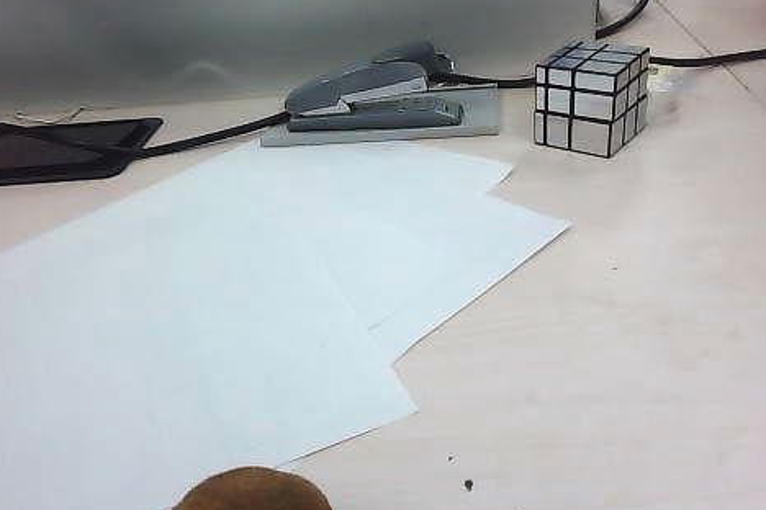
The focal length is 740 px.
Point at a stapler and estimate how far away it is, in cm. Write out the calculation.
Pixel: (387, 97)
Edges: (289, 97), (493, 85)
Size in the image = sqrt((493 - 289)**2 + (97 - 85)**2) = 204 px
Real size ~ 16.7 cm
Depth = focal length * real size / size in the image = 740 * 16.7 / 204 = 60.6 cm
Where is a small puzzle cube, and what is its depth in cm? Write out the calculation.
Pixel: (591, 85)
Edges: (538, 97), (648, 101)
Size in the image = sqrt((648 - 538)**2 + (101 - 97)**2) = 110 px
Real size ~ 7.6 cm
Depth = focal length * real size / size in the image = 740 * 7.6 / 110 = 51.1 cm
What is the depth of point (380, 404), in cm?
31.5
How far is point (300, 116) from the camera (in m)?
0.573
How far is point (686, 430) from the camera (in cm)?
28.8
